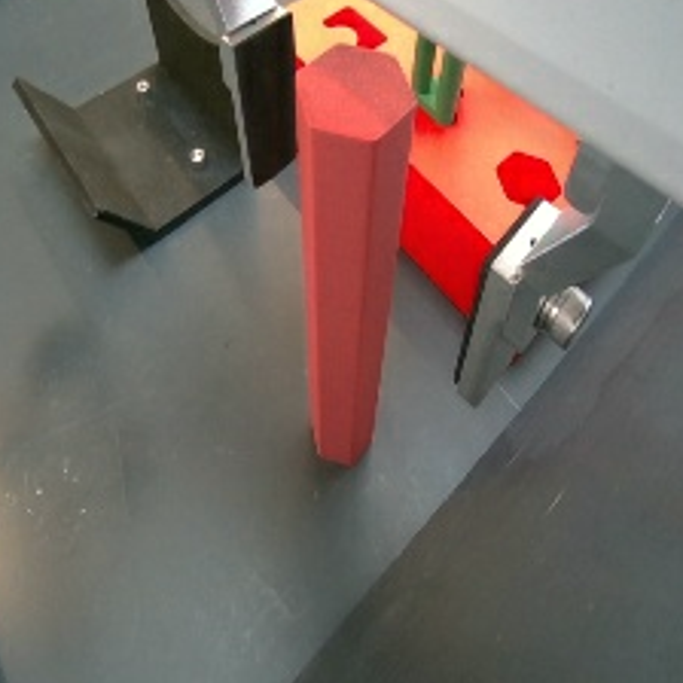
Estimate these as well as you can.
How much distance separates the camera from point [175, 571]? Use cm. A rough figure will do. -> around 22 cm
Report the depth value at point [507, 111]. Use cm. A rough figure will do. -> around 28 cm
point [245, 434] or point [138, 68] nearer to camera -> point [245, 434]
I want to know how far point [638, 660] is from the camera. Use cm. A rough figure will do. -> around 13 cm
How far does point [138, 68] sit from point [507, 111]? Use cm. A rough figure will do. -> around 28 cm
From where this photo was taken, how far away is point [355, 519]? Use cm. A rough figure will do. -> around 23 cm
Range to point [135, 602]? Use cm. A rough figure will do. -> around 21 cm
